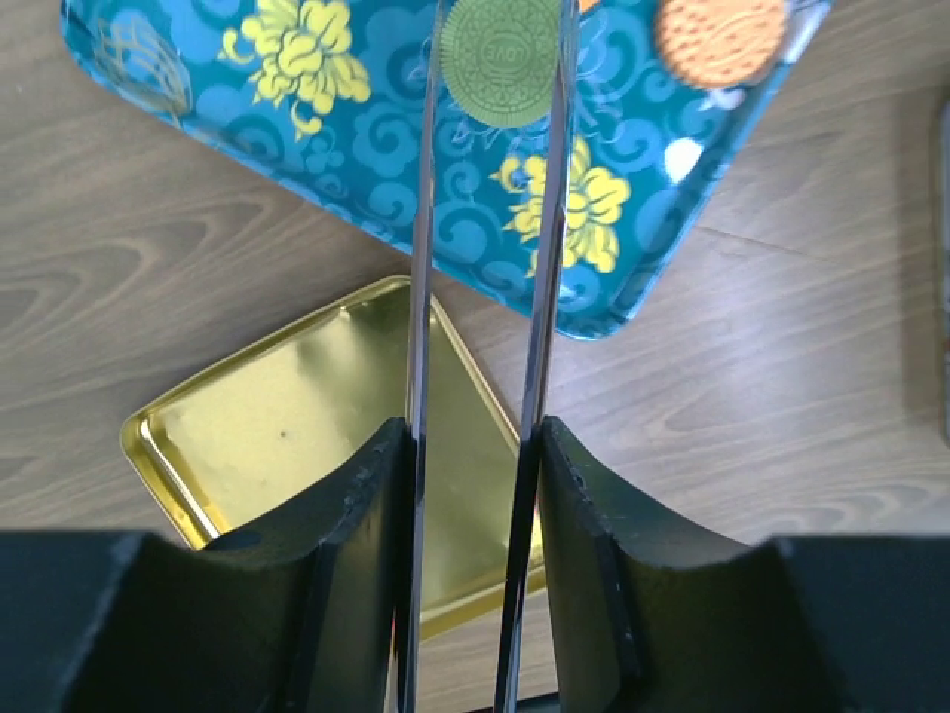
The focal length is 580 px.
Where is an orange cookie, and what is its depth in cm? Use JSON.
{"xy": [717, 43], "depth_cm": 22.2}
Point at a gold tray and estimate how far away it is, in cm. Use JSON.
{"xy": [269, 419], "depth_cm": 28.6}
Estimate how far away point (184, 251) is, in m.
0.267
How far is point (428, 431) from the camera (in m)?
0.284
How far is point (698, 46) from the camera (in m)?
0.223
